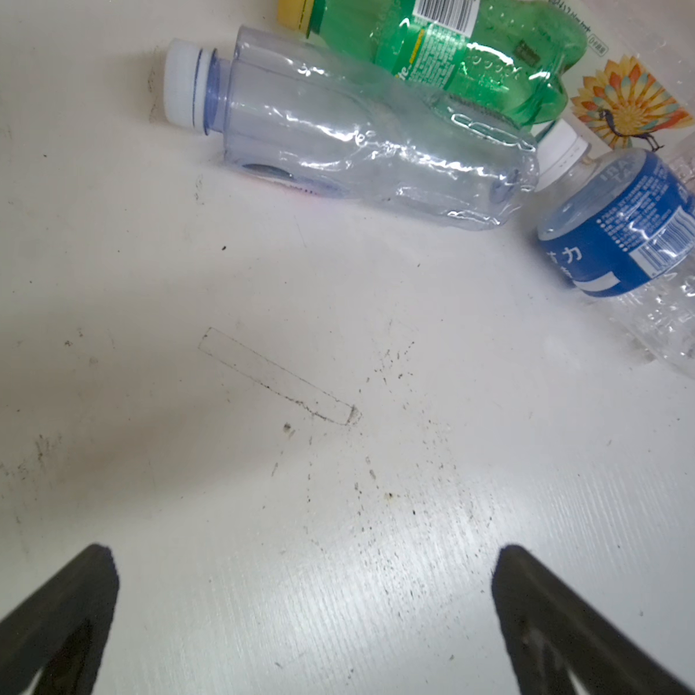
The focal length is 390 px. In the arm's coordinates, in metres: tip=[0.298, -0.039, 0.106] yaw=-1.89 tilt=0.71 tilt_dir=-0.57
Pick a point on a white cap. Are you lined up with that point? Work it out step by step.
White cap: pixel (189, 59)
Where the gripper would land if lowered vertically: (260, 505)
Error right in the picture ≈ -0.040 m
Error up in the picture ≈ 0.178 m
Picture right, in the arm's axes = (cos(yaw), sin(yaw)) = (cos(-1.89), sin(-1.89)) = (-0.314, -0.949)
Picture up, in the arm's axes = (-sin(yaw), cos(yaw)) = (0.949, -0.314)
Move = error right × picture right + error up × picture up = -0.040 × (-0.314, -0.949) + 0.178 × (0.949, -0.314) = (0.181, -0.018) m
New position = tip + move = (0.298, -0.039) + (0.181, -0.018) = (0.479, -0.057) m
Distance to move = √(0.181² + (-0.018)²) = 0.182 m
Lined up (within 0.02 m)? 0.182 ≥ 0.02, so no
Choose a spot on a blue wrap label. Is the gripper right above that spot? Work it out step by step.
Blue wrap label: pixel (645, 233)
Where the gripper would land if lowered vertically: (260, 505)
Error right in the picture ≈ 0.183 m
Error up in the picture ≈ 0.123 m
Picture right, in the arm's axes = (cos(yaw), sin(yaw)) = (cos(-1.89), sin(-1.89)) = (-0.314, -0.949)
Picture up, in the arm's axes = (-sin(yaw), cos(yaw)) = (0.949, -0.314)
Move = error right × picture right + error up × picture up = 0.183 × (-0.314, -0.949) + 0.123 × (0.949, -0.314) = (0.059, -0.212) m
New position = tip + move = (0.298, -0.039) + (0.059, -0.212) = (0.357, -0.251) m
Distance to move = √(0.059² + (-0.212)²) = 0.220 m
Lined up (within 0.02 m)? 0.220 ≥ 0.02, so no
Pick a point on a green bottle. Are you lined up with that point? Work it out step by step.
Green bottle: pixel (494, 51)
Where the gripper would land if lowered vertically: (260, 505)
Error right in the picture ≈ 0.104 m
Error up in the picture ≈ 0.204 m
Picture right, in the arm's axes = (cos(yaw), sin(yaw)) = (cos(-1.89), sin(-1.89)) = (-0.314, -0.949)
Picture up, in the arm's axes = (-sin(yaw), cos(yaw)) = (0.949, -0.314)
Move = error right × picture right + error up × picture up = 0.104 × (-0.314, -0.949) + 0.204 × (0.949, -0.314) = (0.161, -0.163) m
New position = tip + move = (0.298, -0.039) + (0.161, -0.163) = (0.459, -0.202) m
Distance to move = √(0.161² + (-0.163)²) = 0.229 m
Lined up (within 0.02 m)? 0.229 ≥ 0.02, so no
